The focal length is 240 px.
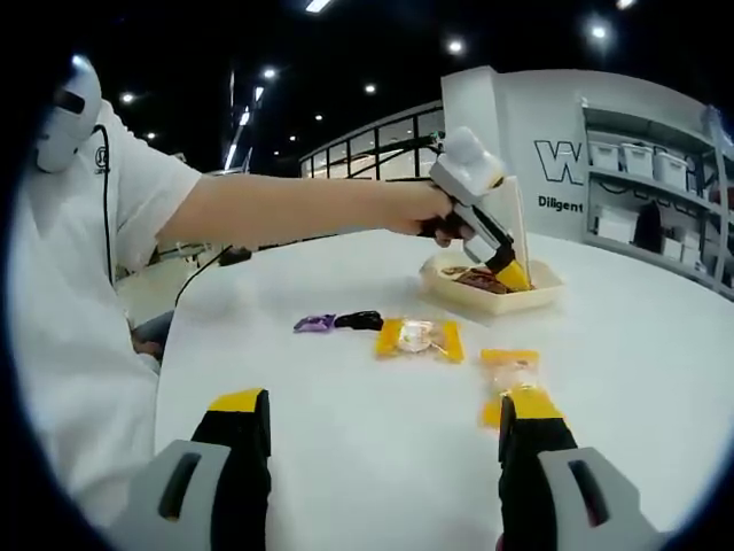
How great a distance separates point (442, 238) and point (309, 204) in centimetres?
16.3

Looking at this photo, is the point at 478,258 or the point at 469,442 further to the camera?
the point at 478,258

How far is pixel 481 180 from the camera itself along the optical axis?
225 mm

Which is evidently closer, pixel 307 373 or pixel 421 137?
pixel 307 373

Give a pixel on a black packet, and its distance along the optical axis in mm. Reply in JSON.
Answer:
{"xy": [360, 320], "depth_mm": 243}

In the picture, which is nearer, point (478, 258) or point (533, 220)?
point (478, 258)

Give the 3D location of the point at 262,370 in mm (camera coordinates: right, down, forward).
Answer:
(-99, 73, 179)

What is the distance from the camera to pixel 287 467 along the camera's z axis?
3.87 inches

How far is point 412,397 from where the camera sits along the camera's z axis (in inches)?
6.01

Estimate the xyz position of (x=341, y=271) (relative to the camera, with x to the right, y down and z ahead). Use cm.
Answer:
(-6.8, -2.3, 43.4)

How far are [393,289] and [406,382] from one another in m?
0.186

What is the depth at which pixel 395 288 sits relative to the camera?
34.5cm

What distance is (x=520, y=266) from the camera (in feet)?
0.788

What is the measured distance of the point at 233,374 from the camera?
17.1 cm

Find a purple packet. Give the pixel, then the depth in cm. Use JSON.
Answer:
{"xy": [312, 323], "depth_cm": 24.5}

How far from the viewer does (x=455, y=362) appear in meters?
0.185

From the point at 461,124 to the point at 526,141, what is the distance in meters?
0.767

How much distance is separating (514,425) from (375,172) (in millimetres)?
4269

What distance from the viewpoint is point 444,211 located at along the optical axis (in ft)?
0.832
